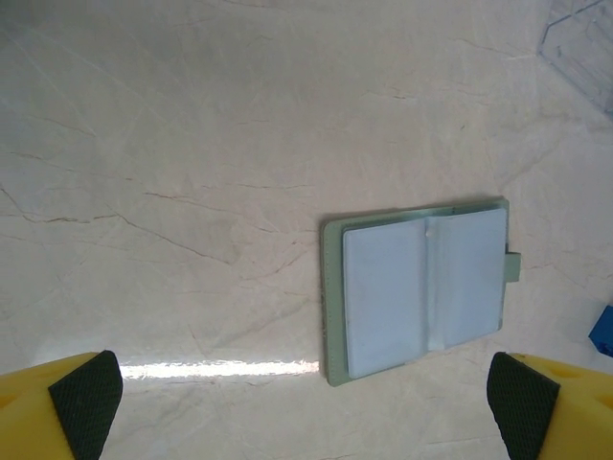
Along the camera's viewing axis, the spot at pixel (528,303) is 12 in out.
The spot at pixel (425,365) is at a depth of 11 in.
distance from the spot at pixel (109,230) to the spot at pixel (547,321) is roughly 14 in
